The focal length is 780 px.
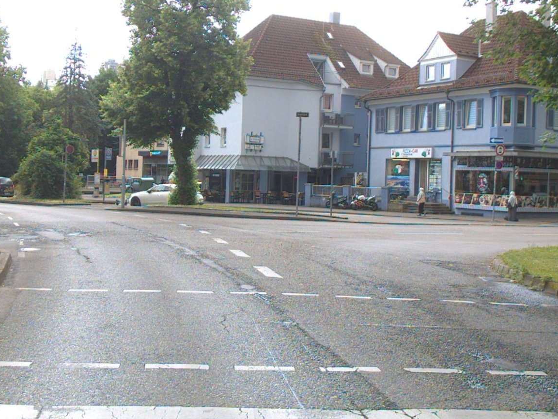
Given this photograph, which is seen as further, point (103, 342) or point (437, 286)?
point (437, 286)

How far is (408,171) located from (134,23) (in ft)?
78.3

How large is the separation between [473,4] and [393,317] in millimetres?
11880

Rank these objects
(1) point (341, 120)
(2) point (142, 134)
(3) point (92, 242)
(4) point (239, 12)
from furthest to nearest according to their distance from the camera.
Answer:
1. (1) point (341, 120)
2. (2) point (142, 134)
3. (4) point (239, 12)
4. (3) point (92, 242)

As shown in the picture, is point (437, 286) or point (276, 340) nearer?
point (276, 340)

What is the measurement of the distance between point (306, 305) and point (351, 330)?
5.30ft

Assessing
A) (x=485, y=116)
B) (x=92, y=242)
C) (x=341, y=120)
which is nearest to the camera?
(x=92, y=242)

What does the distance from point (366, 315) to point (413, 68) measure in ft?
157

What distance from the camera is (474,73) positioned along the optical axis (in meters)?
48.0

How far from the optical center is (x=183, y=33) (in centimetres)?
3303

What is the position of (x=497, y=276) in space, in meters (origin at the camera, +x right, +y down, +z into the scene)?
(3.84, 1.12, 14.05)

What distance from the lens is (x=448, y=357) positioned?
707cm

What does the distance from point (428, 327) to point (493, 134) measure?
38.6m

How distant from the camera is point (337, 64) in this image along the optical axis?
61.9 m

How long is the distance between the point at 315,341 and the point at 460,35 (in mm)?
49721

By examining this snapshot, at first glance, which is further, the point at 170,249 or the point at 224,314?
the point at 170,249

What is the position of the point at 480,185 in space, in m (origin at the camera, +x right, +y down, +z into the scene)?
(11.72, -1.34, 46.14)

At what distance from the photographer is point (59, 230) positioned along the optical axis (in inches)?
822

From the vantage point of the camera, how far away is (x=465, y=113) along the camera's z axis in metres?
47.5

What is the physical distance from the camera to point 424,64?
50965 mm

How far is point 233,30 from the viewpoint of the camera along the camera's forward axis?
3446 centimetres

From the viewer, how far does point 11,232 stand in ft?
65.2

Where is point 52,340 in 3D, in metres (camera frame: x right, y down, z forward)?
(-2.05, 1.13, 7.04)
